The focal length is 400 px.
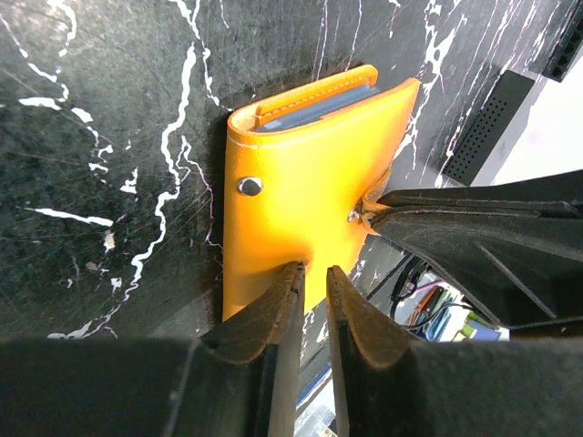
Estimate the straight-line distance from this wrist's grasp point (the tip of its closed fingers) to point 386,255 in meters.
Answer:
0.207

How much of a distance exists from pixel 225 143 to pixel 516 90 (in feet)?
0.982

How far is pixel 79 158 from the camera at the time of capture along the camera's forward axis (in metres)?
0.078

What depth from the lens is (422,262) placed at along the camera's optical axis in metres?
0.502

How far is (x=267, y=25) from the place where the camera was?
9.5 centimetres

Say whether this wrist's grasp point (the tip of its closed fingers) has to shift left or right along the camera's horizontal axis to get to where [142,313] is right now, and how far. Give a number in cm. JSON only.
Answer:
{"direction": "left", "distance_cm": 5.2}

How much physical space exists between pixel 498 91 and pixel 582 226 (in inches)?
9.28

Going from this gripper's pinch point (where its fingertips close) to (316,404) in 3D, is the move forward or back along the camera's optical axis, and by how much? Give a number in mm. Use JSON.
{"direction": "forward", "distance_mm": 334}

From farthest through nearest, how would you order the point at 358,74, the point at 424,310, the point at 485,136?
the point at 424,310
the point at 485,136
the point at 358,74

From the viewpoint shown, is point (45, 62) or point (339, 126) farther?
point (339, 126)

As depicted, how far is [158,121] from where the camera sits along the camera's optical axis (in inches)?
3.40

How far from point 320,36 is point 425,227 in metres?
0.075

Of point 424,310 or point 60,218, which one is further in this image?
point 424,310

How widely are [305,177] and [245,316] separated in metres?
0.044

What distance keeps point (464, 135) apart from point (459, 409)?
1.093ft

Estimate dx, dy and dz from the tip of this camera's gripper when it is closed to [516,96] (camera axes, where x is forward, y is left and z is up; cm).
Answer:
(16.1, -17.7, 12.0)

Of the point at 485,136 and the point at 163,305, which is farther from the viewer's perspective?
the point at 485,136

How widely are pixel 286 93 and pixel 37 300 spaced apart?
79 millimetres

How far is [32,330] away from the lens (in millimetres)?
91

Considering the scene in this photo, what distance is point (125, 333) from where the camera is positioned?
0.386ft

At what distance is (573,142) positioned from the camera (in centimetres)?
59.9

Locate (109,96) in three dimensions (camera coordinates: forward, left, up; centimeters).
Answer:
(7.5, 3.4, 2.3)

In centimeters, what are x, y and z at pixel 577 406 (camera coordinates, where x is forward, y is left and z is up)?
(2.9, -2.2, -1.5)

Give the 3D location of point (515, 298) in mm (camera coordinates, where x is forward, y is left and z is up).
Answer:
(157, -94, -33)

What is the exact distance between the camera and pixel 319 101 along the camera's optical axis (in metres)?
0.121

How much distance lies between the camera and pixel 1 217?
2.86 inches

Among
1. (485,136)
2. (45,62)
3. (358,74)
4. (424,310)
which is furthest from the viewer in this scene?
(424,310)
